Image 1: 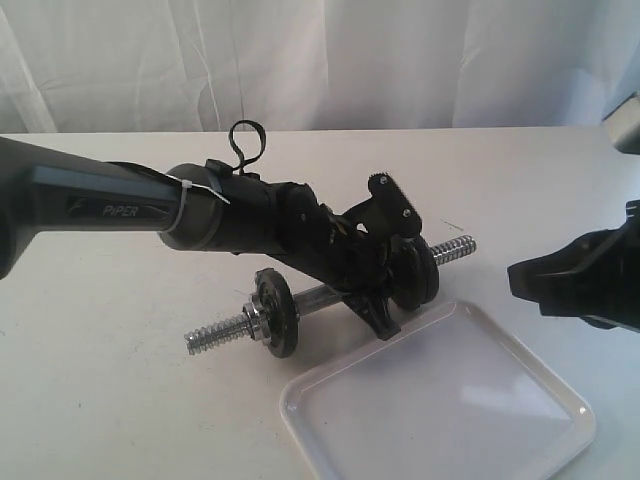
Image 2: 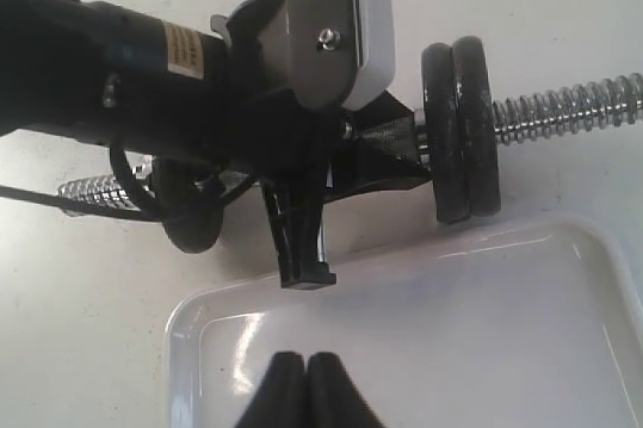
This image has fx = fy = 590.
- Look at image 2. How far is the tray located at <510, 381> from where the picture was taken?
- approximately 303 mm
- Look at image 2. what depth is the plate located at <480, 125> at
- approximately 270 mm
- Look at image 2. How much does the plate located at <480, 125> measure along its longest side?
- approximately 86 mm
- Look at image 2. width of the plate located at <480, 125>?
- approximately 14 mm
